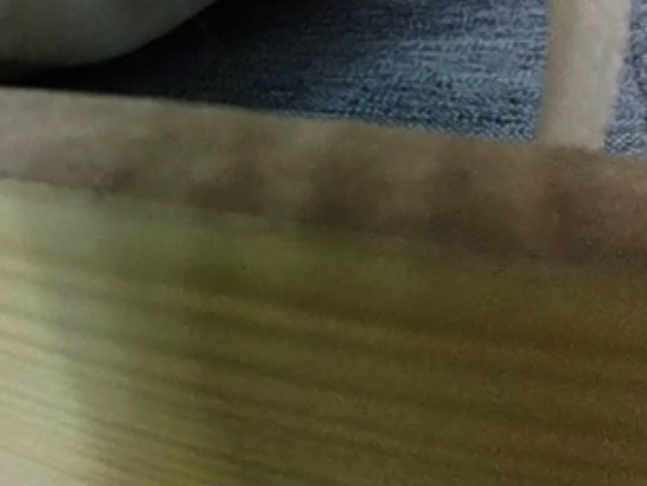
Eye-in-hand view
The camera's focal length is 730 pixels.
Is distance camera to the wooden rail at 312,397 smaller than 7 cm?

yes

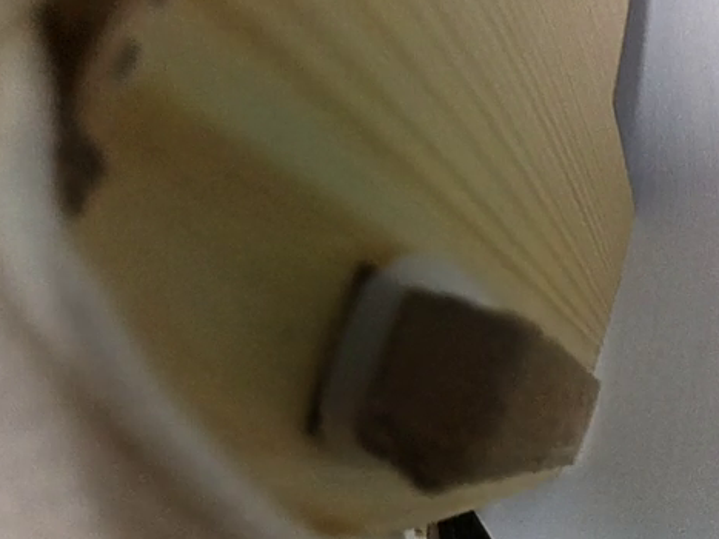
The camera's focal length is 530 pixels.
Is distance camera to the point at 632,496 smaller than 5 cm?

no

